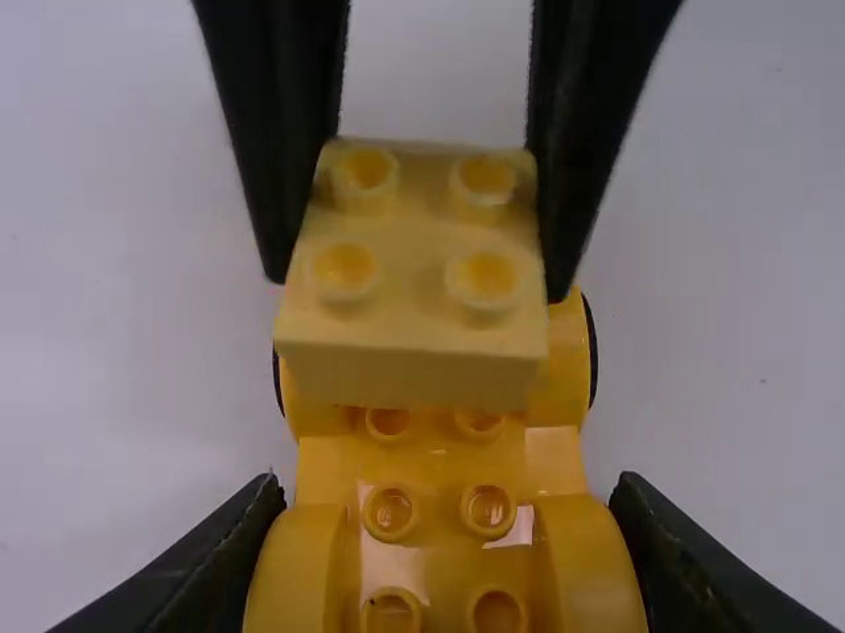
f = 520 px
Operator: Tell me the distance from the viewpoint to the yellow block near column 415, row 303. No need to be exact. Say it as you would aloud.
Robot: Sixty-eight millimetres.
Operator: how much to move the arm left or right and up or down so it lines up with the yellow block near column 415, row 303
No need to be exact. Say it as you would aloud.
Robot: Left three millimetres and up forty-five millimetres.
